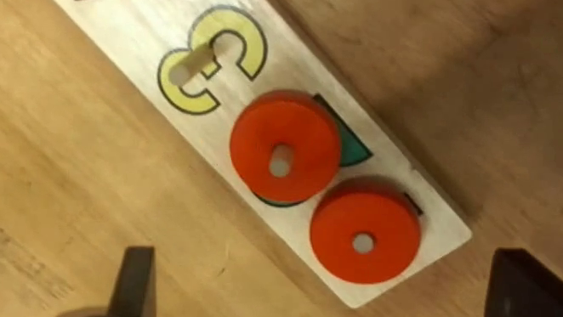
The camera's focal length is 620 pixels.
> From where this photo was taken, how far away is the end disc at pixel (x=365, y=236) in millimeters? Reply in plain English.
Around 212mm.
> From where this photo was taken, how far away is the surface at (x=253, y=10) in millimeters? Reply in plain English.
Around 208mm.
> From where this photo was taken, how far away is the surface at (x=133, y=37) in millimeters? Reply in plain English.
Around 217mm.
> From where this photo was taken, how far away is the surface at (x=548, y=173) in millimeters? Reply in plain English.
Around 222mm.
> From where this photo was taken, how far away is the surface at (x=440, y=95) in millimeters? Reply in plain English.
Around 216mm.
> From where this photo was taken, how far away is the surface at (x=429, y=308) in millimeters? Reply in plain English.
Around 246mm.
